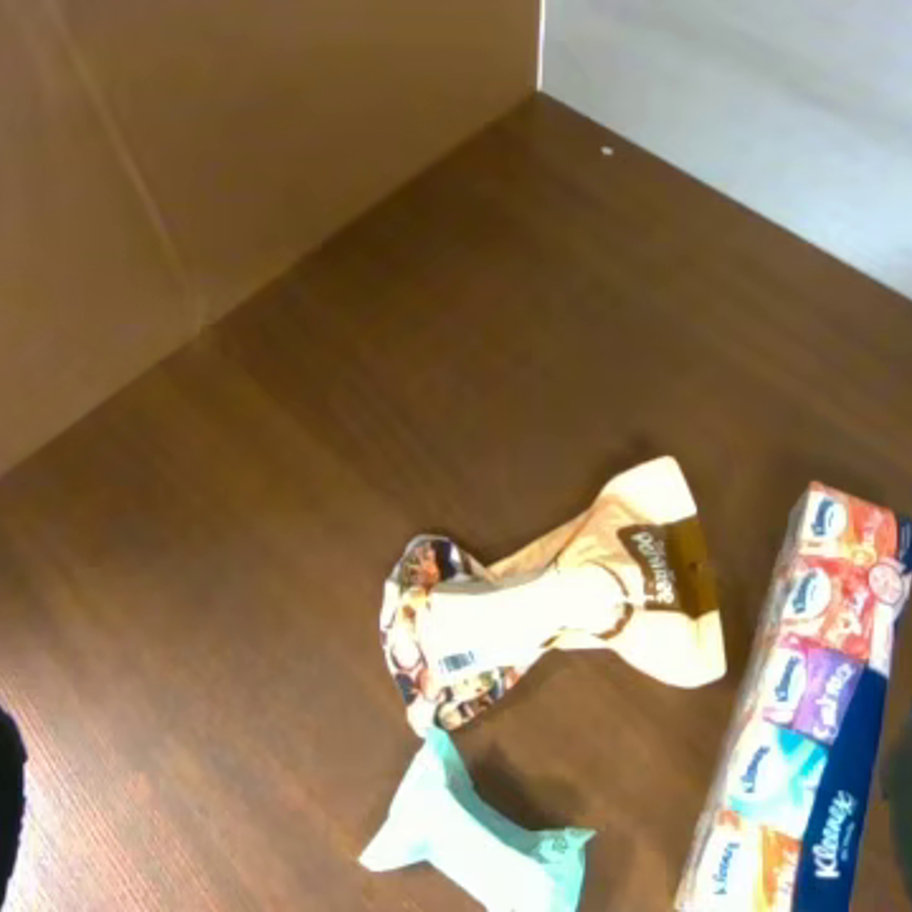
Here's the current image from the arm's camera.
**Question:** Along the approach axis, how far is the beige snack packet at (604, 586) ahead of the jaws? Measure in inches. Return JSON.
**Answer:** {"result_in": 14.1}

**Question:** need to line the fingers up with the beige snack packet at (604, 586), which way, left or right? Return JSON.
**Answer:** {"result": "right"}

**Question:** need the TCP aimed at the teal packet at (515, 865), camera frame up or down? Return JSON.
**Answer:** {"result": "down"}

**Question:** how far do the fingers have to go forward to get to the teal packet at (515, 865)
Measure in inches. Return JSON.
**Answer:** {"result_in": 8.8}

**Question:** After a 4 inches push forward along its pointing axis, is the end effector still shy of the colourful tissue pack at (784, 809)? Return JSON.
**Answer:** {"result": true}

